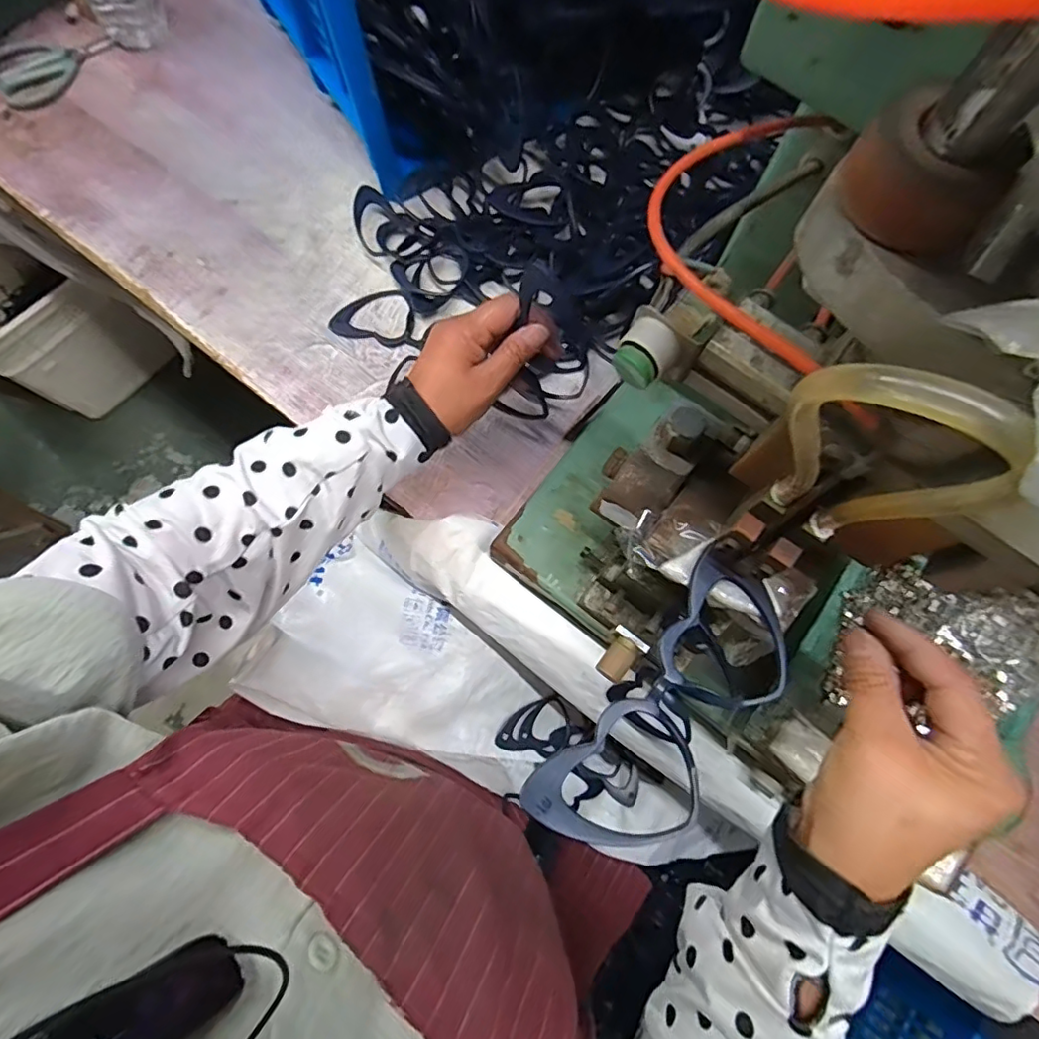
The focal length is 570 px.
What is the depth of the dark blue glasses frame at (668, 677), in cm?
25.0
